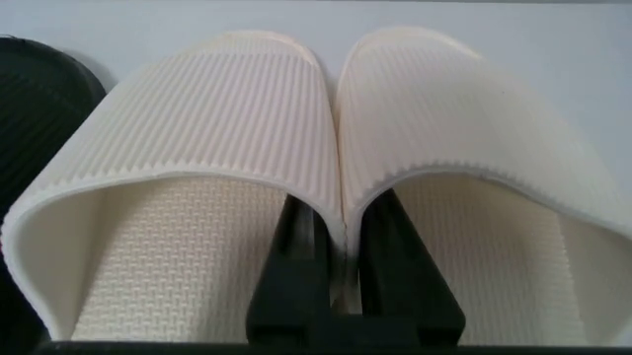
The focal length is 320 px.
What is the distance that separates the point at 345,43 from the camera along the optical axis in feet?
0.682

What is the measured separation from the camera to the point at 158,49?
20.2cm

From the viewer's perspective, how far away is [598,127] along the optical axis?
188mm

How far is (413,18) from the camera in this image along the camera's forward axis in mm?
222

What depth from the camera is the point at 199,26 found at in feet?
0.691

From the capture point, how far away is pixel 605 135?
0.186m

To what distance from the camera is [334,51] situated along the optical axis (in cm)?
20.4

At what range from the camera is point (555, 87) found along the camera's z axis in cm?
20.0
